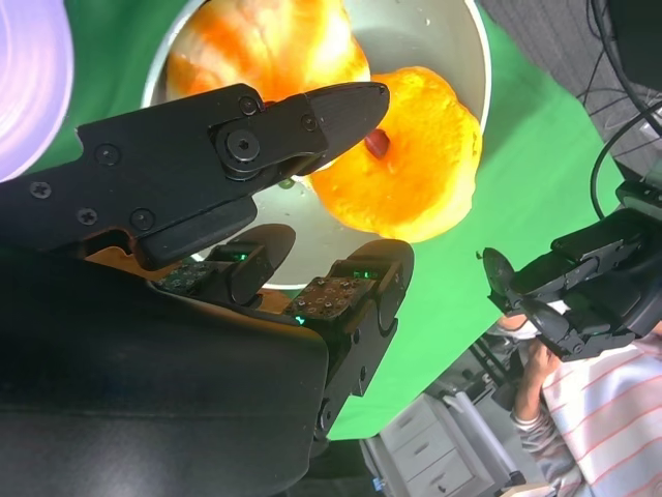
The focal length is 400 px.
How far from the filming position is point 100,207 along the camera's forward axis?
0.219ft

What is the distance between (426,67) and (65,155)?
228 mm

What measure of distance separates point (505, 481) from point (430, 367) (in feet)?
5.720

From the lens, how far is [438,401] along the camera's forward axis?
2.422 metres

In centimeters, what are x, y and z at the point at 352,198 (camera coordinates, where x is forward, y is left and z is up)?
(24.7, -1.0, 3.0)

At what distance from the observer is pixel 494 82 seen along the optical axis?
0.335 metres

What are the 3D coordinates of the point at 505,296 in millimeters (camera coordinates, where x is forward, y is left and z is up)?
(303, -128, -37)

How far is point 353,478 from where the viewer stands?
3.775ft

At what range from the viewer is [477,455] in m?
2.131

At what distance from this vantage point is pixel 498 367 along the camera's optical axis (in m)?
1.217

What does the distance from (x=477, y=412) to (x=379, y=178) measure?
7.712 ft

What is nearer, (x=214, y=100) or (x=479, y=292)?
(x=214, y=100)

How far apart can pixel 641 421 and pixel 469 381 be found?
1752 millimetres

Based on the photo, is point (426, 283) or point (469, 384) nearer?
point (426, 283)

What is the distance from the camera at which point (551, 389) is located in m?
0.957

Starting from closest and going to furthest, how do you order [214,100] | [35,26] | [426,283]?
[214,100] < [35,26] < [426,283]

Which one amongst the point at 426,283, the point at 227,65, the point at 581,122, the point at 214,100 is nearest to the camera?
the point at 214,100

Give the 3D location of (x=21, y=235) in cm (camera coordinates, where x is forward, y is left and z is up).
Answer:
(6.1, 4.8, 0.2)

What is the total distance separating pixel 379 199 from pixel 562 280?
0.466 ft

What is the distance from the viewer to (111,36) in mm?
218

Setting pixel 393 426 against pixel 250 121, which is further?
pixel 393 426

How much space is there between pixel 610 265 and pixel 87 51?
14.10 inches

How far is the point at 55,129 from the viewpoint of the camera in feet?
0.740
